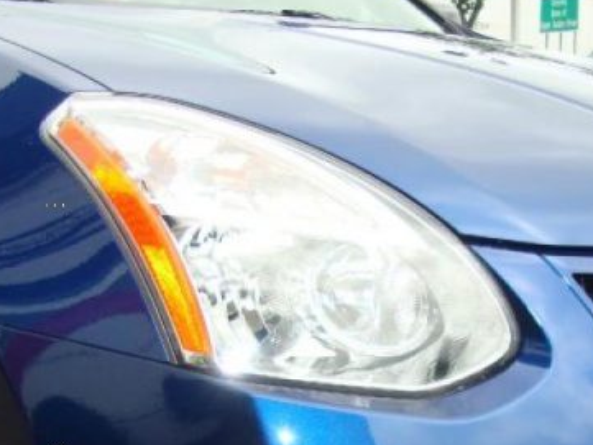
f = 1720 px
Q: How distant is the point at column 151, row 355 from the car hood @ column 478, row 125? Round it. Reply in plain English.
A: In the real scene, the car hood @ column 478, row 125 and the point at column 151, row 355 are separated by 2 ft, point to point.
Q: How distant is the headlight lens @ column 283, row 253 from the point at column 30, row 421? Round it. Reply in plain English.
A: In the real scene, the point at column 30, row 421 and the headlight lens @ column 283, row 253 are separated by 1 ft, point to point.
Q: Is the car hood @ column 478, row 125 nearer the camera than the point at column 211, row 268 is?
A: nope
